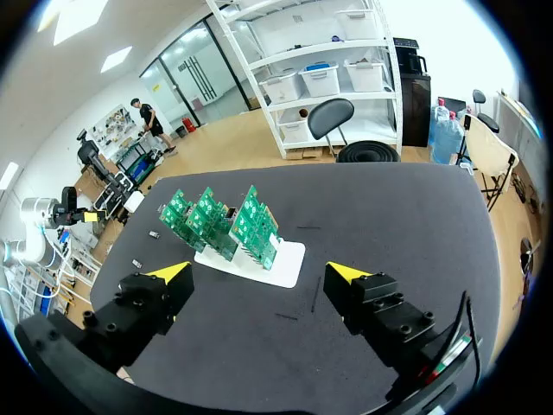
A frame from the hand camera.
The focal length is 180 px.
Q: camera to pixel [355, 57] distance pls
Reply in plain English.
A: Somewhere near 108.5cm.
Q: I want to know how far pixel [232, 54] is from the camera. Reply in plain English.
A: About 241.8cm from the camera.
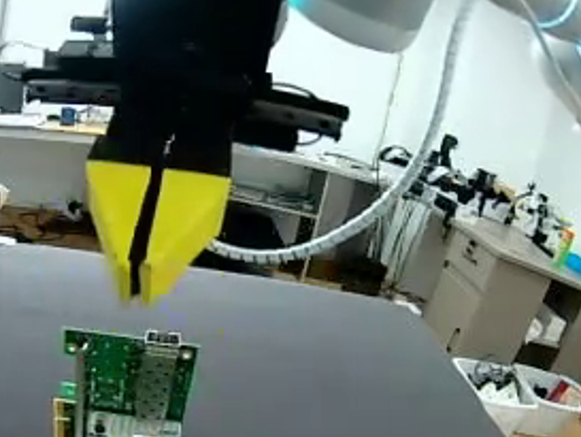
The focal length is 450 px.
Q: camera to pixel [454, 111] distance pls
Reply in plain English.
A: Somewhere near 300.3cm.
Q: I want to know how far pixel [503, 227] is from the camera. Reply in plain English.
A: About 257.3cm from the camera.
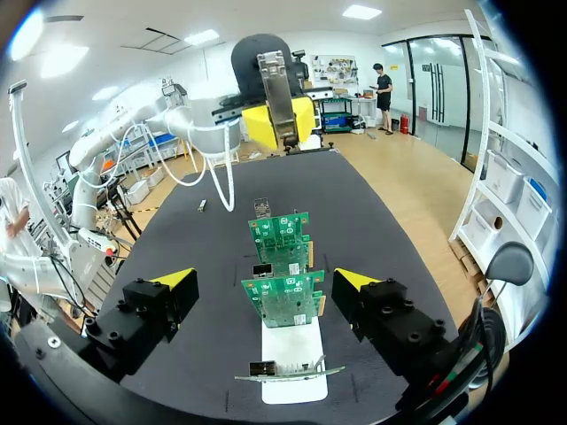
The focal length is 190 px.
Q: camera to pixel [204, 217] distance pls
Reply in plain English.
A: Somewhere near 48.5cm.
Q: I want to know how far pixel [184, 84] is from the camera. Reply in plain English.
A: About 306.2cm from the camera.
